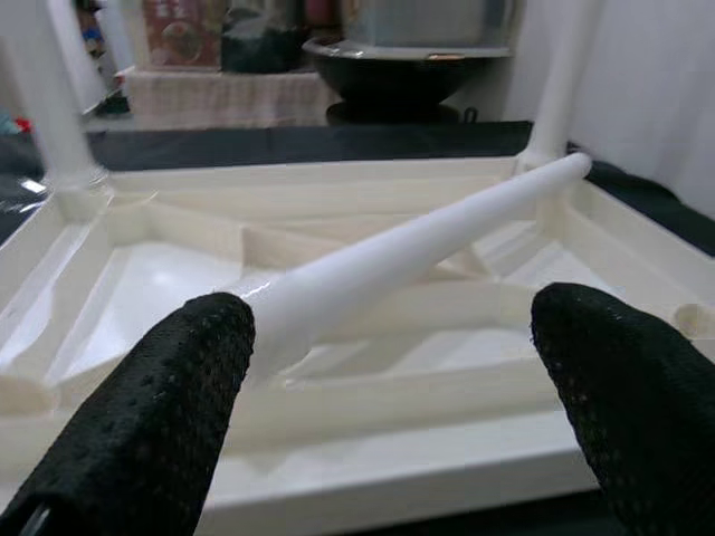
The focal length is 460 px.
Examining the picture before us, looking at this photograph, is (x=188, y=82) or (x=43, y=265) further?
(x=188, y=82)

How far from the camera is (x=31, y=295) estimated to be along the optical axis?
279mm

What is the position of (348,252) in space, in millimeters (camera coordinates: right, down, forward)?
(-8, -6, 219)

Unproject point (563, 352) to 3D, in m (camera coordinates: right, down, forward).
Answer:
(0.040, 0.017, 0.091)

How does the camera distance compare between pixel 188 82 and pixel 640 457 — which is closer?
pixel 640 457

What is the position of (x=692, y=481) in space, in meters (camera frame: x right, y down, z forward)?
(0.043, 0.029, 0.060)

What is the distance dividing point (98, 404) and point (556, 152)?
0.480m

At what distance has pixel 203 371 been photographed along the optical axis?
0.245 ft

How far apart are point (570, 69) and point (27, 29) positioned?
17.59 inches

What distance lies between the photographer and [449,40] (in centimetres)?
78.3

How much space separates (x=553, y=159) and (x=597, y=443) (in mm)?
435

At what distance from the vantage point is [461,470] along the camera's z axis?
171mm

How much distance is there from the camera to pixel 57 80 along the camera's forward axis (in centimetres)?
35.3

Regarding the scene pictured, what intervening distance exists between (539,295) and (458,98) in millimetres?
901

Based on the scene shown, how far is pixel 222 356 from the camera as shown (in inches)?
3.29

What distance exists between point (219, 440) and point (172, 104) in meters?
1.079

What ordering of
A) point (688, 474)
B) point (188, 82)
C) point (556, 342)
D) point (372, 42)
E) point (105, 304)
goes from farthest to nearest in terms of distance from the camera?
point (188, 82), point (372, 42), point (105, 304), point (556, 342), point (688, 474)

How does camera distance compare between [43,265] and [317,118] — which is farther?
[317,118]

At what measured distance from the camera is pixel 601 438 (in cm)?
7.7

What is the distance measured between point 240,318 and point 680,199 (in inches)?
21.23

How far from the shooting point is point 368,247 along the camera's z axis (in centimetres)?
22.6

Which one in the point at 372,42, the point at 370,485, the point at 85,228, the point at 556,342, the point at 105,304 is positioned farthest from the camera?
the point at 372,42

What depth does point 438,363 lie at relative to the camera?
24.6 centimetres
